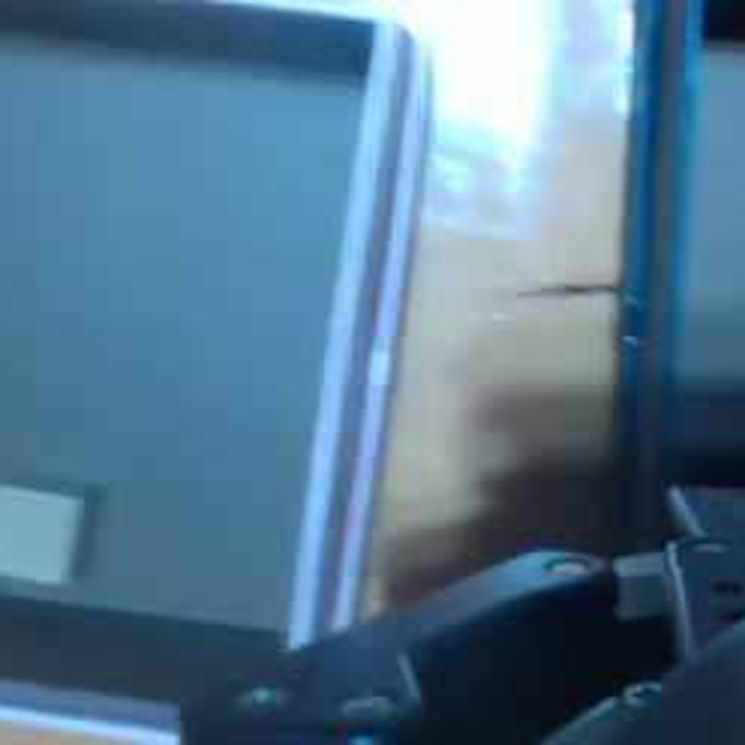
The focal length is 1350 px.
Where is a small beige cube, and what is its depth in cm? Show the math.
Pixel: (37, 536)
Opposite edges: (23, 578), (38, 492)
Apparent span = sqrt((38 - 23)^2 + (578 - 492)^2) = 87 px
Real span: about 2.0 cm
Distance from the camera = focal length * real span / apparent span = 1350 * 2.0 / 87 = 31.0 cm
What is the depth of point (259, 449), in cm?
33.0
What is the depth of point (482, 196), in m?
0.338
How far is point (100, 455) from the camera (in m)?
0.330
